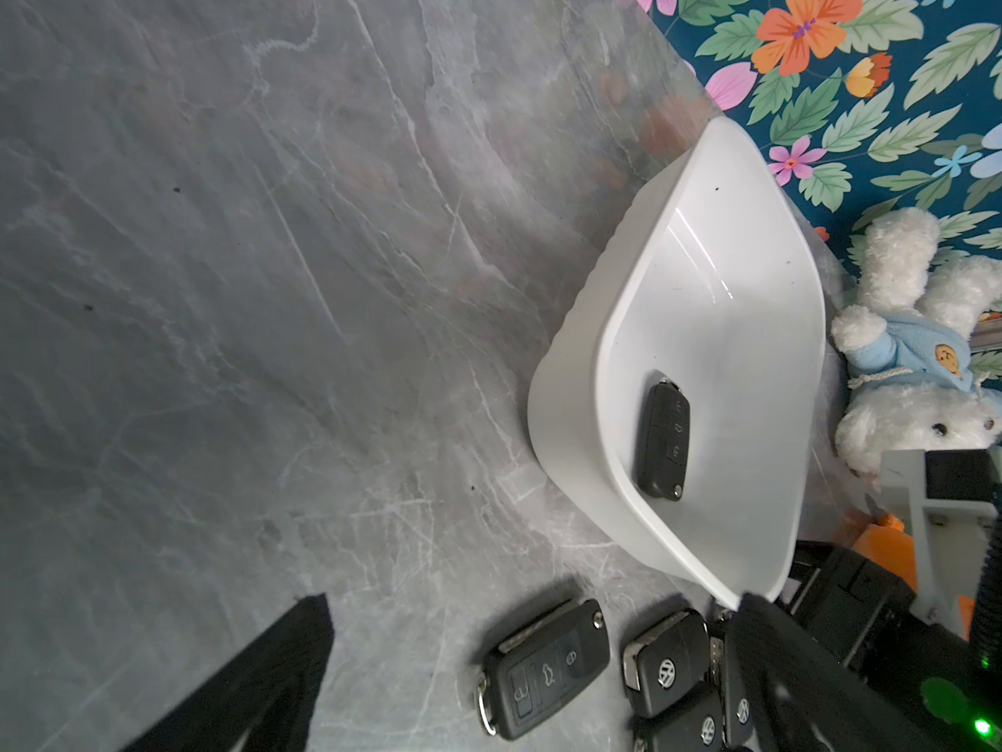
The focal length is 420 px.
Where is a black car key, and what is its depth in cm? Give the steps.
Pixel: (550, 659)
Opposite edges: (478, 710), (605, 626)
Size in pixels = sqrt((605 - 478)^2 + (710 - 626)^2) = 152 px
Real size ≈ 6.5 cm
Distance = focal length * real size / size in pixels = 420 * 6.5 / 152 = 18.0 cm
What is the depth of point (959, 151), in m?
0.448
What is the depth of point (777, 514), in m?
0.240
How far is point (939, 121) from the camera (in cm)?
42.4
